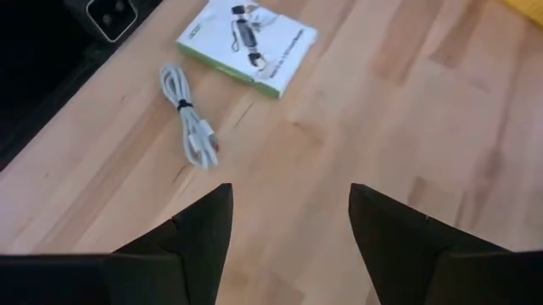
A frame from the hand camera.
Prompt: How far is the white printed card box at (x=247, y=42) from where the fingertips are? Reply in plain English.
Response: The separation between the fingertips and the white printed card box at (x=247, y=42) measures 20.2 centimetres.

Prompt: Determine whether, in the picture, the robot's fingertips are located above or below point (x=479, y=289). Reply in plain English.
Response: In the picture, the robot's fingertips are above point (x=479, y=289).

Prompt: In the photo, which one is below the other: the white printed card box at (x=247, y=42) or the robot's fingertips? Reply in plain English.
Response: In the photo, the robot's fingertips are below the white printed card box at (x=247, y=42).

